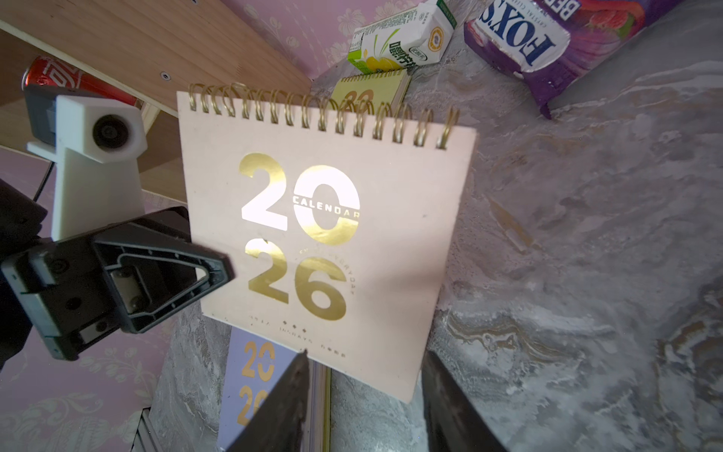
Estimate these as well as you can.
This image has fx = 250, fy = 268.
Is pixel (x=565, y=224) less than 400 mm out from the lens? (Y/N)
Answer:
Y
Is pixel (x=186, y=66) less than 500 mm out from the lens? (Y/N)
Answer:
Y
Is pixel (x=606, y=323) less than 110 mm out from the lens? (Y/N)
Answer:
N
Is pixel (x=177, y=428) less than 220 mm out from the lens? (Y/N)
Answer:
N
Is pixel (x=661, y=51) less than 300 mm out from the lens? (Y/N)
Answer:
Y
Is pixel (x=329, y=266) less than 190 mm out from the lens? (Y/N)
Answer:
Y
